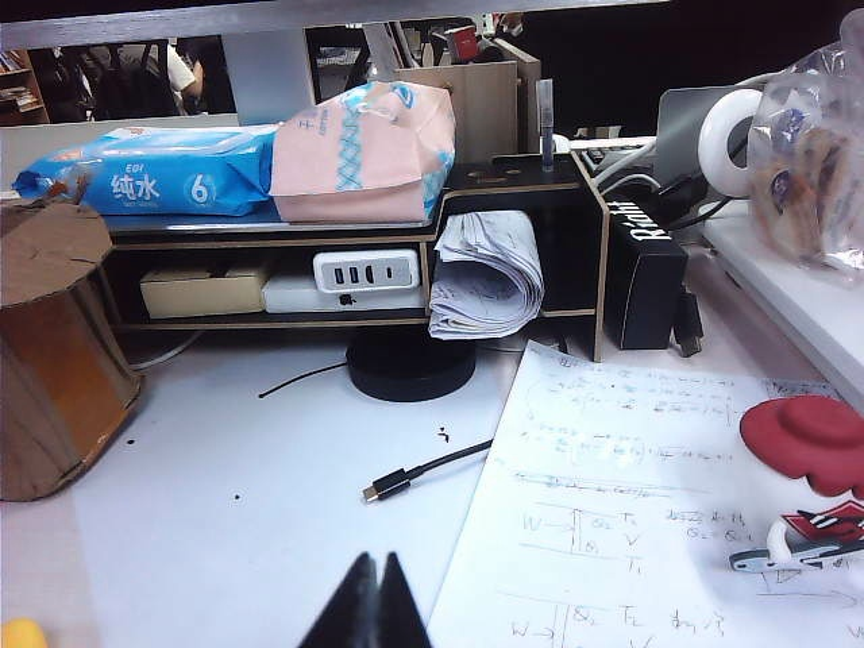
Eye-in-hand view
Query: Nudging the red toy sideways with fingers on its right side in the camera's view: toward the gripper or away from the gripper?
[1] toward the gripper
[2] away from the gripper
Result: [1] toward the gripper
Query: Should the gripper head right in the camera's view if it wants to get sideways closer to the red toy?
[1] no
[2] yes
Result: [2] yes
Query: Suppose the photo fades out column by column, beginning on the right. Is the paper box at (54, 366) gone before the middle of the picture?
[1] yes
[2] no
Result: [2] no
